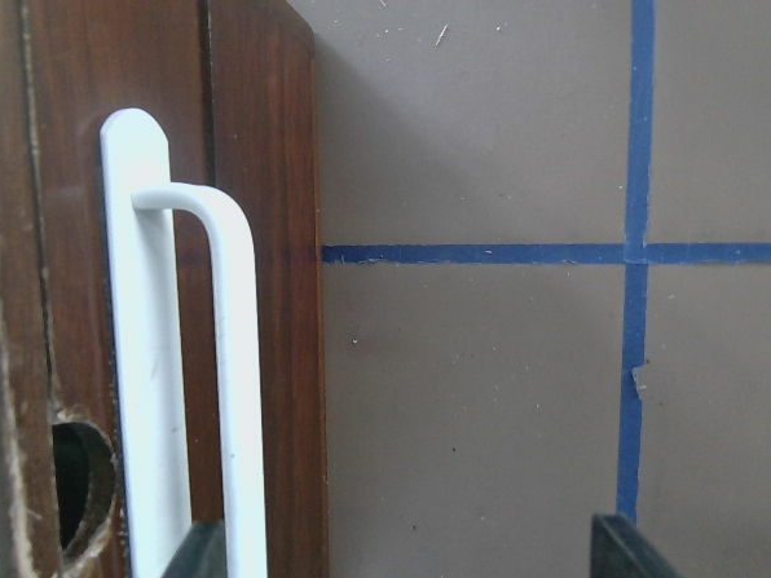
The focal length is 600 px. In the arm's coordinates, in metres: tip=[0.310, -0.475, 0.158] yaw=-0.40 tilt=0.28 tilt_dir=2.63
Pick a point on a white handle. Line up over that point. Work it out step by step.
White handle: pixel (140, 193)
Going straight down, the gripper lands at: (471, 398)
Offset right in the picture: about -0.069 m
Offset up in the picture: about 0.092 m
Picture right, in the arm's axes = (cos(yaw), sin(yaw)) = (cos(-0.40), sin(-0.40)) = (0.921, -0.389)
Picture up, in the arm's axes = (-sin(yaw), cos(yaw)) = (0.389, 0.921)
Move = offset right * picture right + offset up * picture up = -0.069 * (0.921, -0.389) + 0.092 * (0.389, 0.921) = (-0.028, 0.112) m
New position = tip + move = (0.310, -0.475) + (-0.028, 0.112) = (0.282, -0.363) m
Length of the move = sqrt((-0.028)^2 + 0.112^2) = 0.115 m
Lined up to begin with (within 0.02 m)? 0.115 >= 0.02, so no
